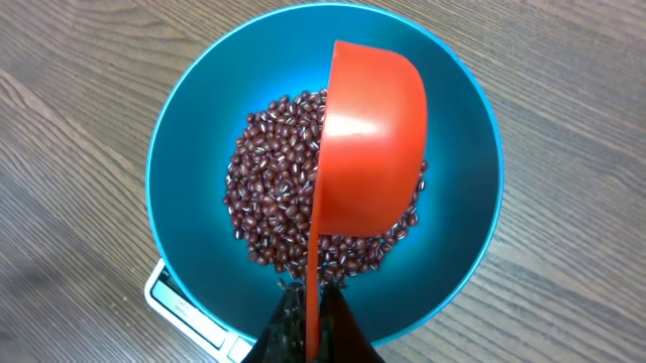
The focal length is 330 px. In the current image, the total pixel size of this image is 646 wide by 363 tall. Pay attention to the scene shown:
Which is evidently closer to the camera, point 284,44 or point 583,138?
point 284,44

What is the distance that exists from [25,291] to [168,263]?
214 millimetres

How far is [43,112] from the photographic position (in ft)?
0.97

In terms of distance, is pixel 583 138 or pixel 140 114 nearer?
pixel 583 138

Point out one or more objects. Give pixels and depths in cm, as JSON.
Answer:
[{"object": "red scoop", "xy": [368, 151], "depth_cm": 9.5}, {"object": "beans", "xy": [273, 206], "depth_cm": 19.5}]

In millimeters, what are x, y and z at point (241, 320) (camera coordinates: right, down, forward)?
(-36, 64, 148)

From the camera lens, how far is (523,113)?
24.6cm

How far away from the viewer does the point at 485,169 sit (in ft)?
0.49

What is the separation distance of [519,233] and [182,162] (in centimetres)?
22.7

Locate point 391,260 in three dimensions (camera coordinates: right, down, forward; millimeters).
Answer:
(42, 48, 194)

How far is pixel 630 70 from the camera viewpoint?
0.24 m

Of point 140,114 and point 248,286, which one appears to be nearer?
point 248,286

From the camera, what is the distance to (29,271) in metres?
0.27

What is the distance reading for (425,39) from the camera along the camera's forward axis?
155 millimetres

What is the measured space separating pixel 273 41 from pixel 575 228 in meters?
0.24

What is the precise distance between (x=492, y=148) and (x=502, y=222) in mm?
114

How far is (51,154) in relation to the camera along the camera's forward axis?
0.29m

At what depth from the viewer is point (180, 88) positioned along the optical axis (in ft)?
0.54
